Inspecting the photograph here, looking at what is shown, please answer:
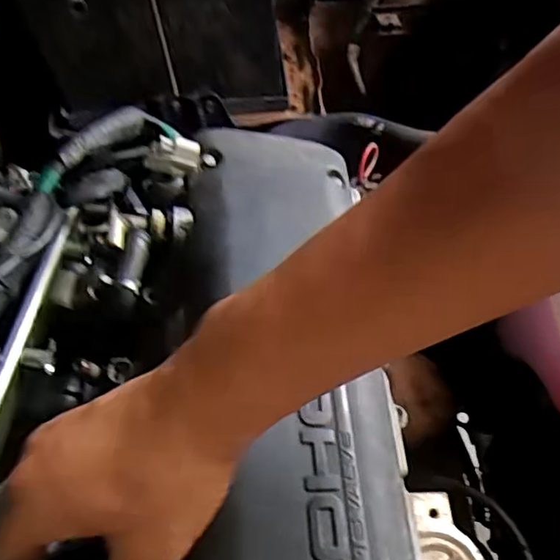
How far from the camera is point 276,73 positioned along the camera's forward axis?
2.233 feet

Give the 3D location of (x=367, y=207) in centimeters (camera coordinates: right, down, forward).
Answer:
(3.3, -2.5, 21.6)

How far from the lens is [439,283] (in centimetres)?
20.9

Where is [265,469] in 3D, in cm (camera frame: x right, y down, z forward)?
(-0.7, 9.6, 28.5)

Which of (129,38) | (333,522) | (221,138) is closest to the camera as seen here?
(333,522)

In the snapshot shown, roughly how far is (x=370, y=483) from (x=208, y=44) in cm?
50.2

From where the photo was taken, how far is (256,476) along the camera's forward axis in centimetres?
28.2

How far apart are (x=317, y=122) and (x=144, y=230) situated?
1.031 ft

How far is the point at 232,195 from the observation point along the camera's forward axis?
39.5cm

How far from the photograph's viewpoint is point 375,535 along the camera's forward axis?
0.901ft

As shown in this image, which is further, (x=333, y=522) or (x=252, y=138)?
(x=252, y=138)

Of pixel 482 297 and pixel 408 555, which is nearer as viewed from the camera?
pixel 482 297

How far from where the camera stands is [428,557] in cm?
36.8

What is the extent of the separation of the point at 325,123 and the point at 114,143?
26.4 centimetres

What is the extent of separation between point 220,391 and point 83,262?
24.1 cm

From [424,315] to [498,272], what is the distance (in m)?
0.03

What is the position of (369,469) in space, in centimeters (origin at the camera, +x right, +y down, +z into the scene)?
(4.8, 10.2, 29.7)

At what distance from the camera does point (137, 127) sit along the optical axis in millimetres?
460

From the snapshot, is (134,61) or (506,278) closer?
(506,278)

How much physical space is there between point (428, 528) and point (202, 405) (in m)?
0.25

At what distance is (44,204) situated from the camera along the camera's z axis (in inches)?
15.48

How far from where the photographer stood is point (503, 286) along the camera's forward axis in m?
0.21

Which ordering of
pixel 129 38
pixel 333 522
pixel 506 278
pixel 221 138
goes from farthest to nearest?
pixel 129 38 > pixel 221 138 > pixel 333 522 > pixel 506 278
